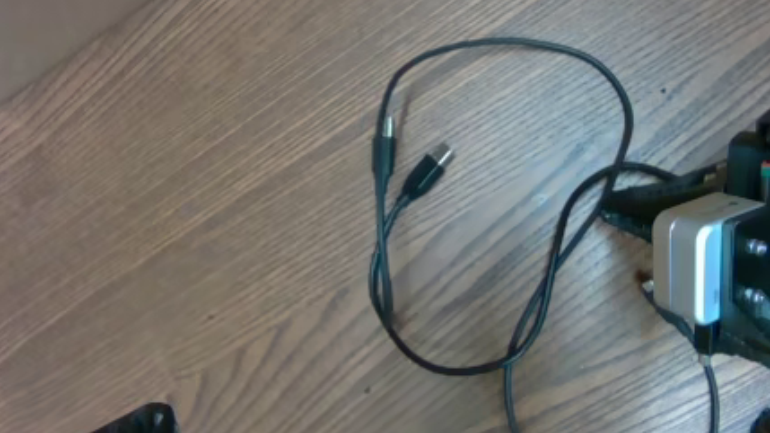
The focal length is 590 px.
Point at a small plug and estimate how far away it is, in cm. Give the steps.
Pixel: (426, 171)
Edges: (407, 196), (447, 148)
Size in pixels = sqrt((447 - 407)**2 + (196 - 148)**2) = 62 px
True size ~ 4.1 cm
Distance from the camera = focal length * true size / size in pixels = 590 * 4.1 / 62 = 39.0 cm
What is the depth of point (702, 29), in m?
0.363
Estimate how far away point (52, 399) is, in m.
0.413
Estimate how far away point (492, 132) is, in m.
0.378
